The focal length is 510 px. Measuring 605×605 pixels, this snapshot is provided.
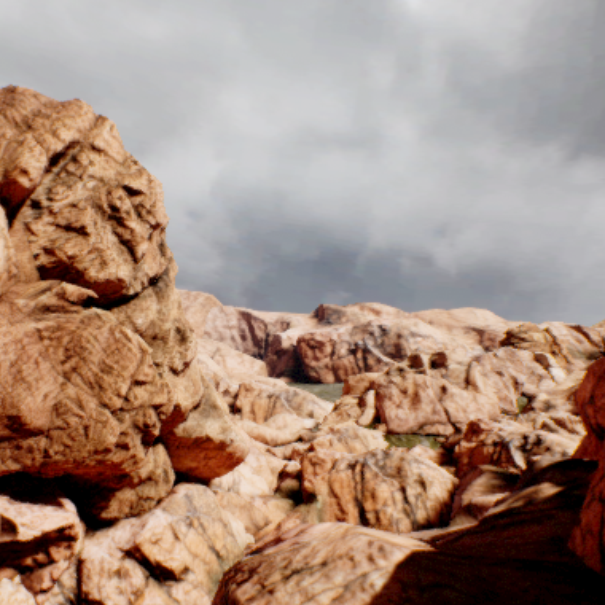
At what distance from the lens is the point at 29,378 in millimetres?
22738

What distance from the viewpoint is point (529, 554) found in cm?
1468

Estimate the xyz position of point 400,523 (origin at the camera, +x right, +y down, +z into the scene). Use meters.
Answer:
(6.82, 15.93, 36.92)

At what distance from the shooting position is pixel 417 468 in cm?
4033

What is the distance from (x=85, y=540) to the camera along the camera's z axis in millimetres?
29854

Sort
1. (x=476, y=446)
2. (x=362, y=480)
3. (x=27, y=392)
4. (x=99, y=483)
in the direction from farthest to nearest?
(x=476, y=446) → (x=362, y=480) → (x=99, y=483) → (x=27, y=392)

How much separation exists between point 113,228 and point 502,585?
27087 mm

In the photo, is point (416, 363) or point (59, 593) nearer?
point (59, 593)

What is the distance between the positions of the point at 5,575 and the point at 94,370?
11.3 m

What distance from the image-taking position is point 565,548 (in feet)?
49.5

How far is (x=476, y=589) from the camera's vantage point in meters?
11.0

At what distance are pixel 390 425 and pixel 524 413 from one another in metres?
15.0

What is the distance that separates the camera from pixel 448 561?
12.0 m

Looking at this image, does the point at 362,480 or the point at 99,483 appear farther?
the point at 362,480

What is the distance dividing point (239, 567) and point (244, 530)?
24.5m

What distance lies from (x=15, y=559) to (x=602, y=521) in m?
25.7

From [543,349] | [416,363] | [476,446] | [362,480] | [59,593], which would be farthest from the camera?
[543,349]

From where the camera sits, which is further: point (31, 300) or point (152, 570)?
point (152, 570)

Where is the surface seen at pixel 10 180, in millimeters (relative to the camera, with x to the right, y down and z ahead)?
(-15567, -6422, 25727)

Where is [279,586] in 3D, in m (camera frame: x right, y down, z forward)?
(-0.60, 6.84, 11.92)

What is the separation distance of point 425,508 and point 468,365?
23571mm

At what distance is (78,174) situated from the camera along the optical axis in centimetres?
2990

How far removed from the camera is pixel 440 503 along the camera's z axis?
39068 mm
